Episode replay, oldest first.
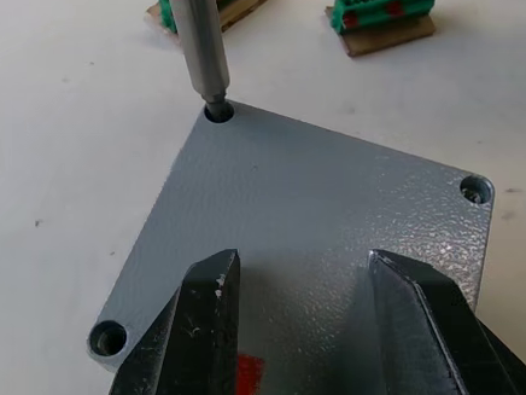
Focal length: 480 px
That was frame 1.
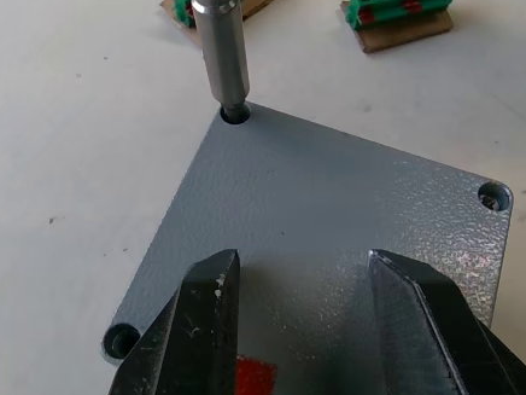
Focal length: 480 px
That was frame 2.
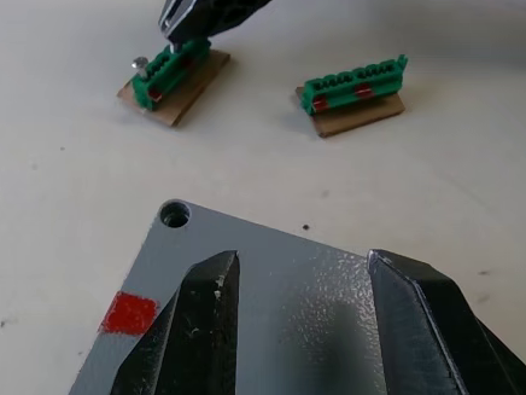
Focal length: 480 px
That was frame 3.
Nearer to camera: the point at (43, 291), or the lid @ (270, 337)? the lid @ (270, 337)
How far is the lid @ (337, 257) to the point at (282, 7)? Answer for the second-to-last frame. approx. 15.2 centimeters
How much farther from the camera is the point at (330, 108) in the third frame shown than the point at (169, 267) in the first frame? 11.1 centimeters
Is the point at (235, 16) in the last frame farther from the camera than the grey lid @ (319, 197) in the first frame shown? yes
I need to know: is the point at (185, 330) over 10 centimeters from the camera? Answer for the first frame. no
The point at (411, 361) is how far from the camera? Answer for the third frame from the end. approx. 7.4 centimeters
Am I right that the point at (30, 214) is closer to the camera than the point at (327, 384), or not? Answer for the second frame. no
